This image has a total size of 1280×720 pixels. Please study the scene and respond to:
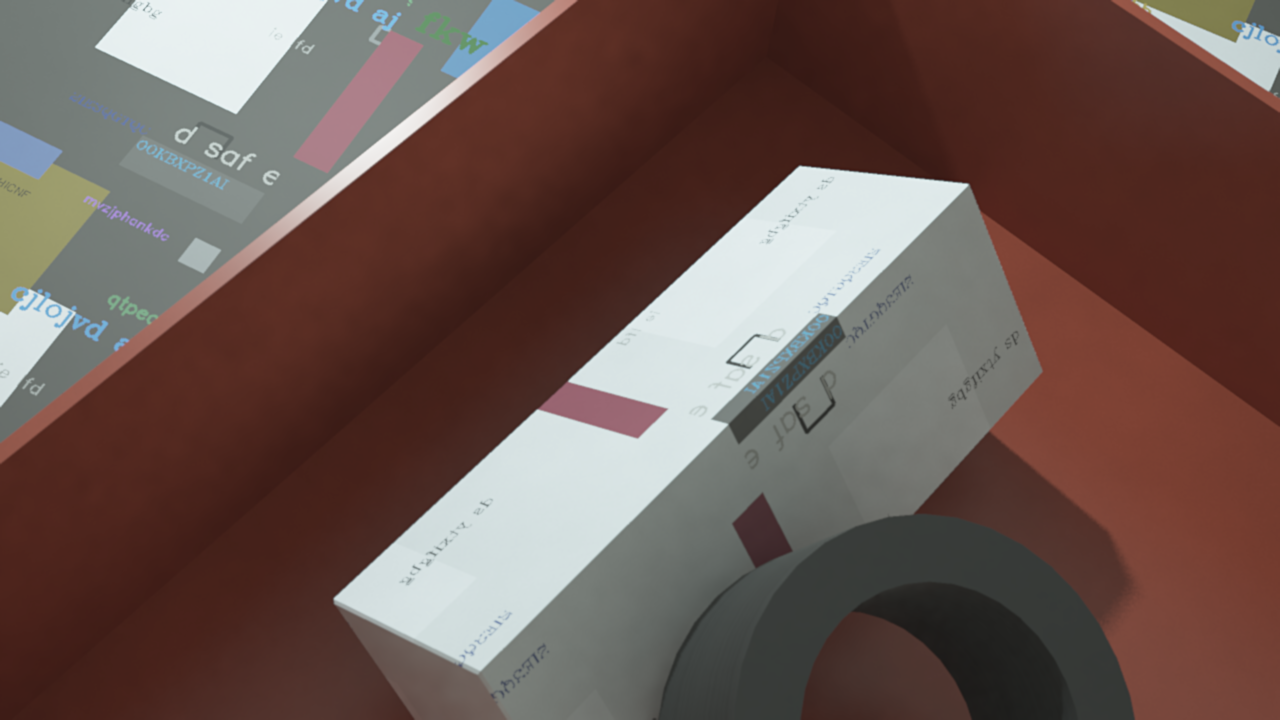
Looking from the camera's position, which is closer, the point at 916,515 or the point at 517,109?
the point at 916,515

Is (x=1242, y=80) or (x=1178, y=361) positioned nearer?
(x=1242, y=80)

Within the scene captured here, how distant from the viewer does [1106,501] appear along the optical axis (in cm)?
58.2

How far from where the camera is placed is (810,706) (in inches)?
21.30

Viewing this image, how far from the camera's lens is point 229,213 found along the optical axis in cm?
61.5

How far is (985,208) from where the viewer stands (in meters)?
0.632

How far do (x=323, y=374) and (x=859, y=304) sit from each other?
0.156 meters

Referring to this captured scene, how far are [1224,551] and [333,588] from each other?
0.892 ft

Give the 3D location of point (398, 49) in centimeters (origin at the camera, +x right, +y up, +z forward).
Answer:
(-8.5, 10.9, 65.5)

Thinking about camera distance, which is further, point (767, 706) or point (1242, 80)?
point (1242, 80)

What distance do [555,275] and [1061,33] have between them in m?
0.176

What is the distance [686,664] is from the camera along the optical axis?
464 millimetres

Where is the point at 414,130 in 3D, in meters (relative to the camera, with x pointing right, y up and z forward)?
(-0.059, 0.060, 0.489)

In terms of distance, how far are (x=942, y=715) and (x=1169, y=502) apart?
4.16 inches

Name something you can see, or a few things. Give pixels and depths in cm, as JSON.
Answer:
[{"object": "box", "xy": [704, 452], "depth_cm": 47.3}]

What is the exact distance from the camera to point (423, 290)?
1.828 feet

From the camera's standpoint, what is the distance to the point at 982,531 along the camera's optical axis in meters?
0.461

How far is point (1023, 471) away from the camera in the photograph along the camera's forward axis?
0.586 m
